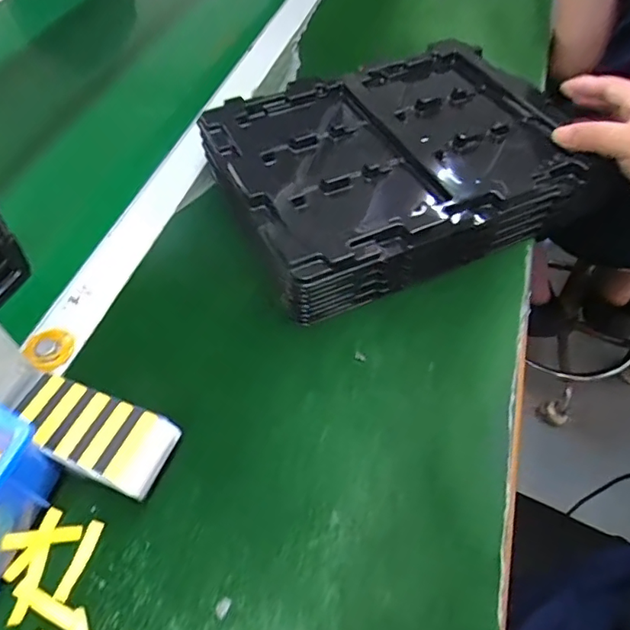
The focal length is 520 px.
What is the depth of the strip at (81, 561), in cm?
27.9
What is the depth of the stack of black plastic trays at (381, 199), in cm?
42.3
